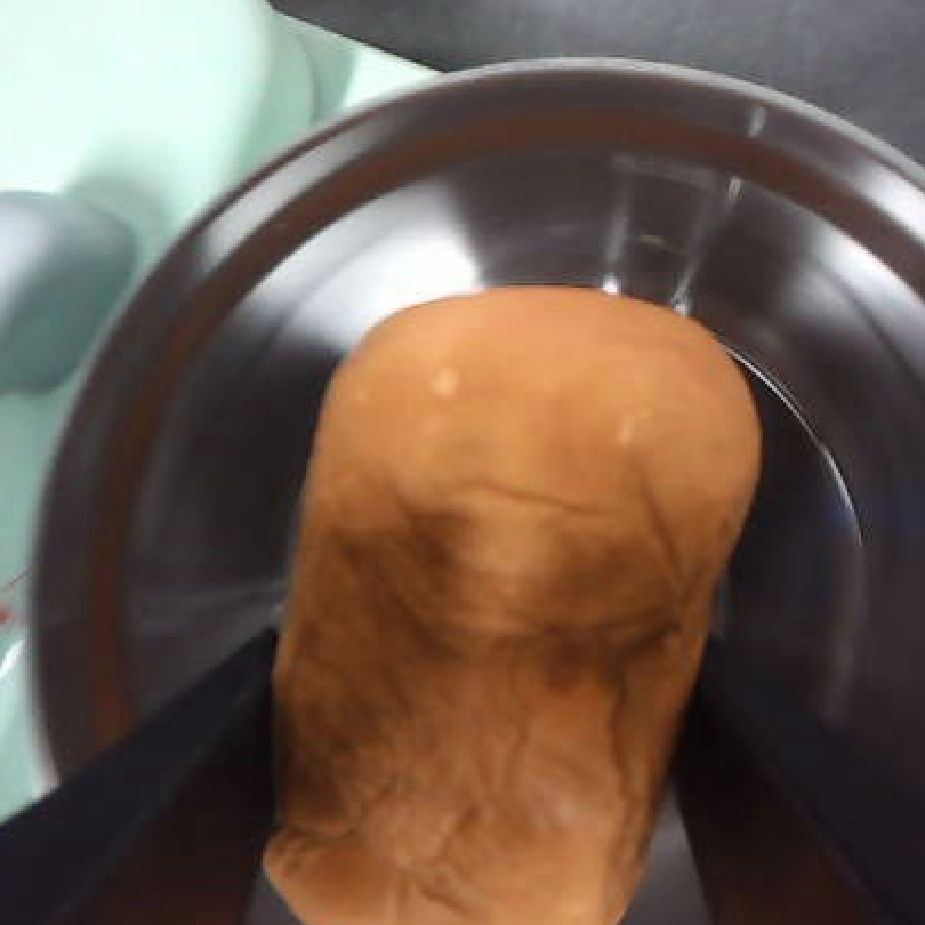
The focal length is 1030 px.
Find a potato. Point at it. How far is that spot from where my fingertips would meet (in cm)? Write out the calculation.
Where the fingertips would meet: at (478, 662), depth ≈ 12.3 cm
Potato: at (508, 604), depth ≈ 9.8 cm
Forward = object depth - fingertip depth = 9.8 - 12.3 = -2.5 cm
Right of the fingertips ≈ 0.3 cm
Down from the fingertips ≈ -1.2 cm
Distance = √(forward² + right² + down²) = √((-2.5)² + 0.3² + (-1.2)²) = 2.8 cm
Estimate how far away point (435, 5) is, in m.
0.296
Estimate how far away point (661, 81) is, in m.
0.150
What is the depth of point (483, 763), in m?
0.103
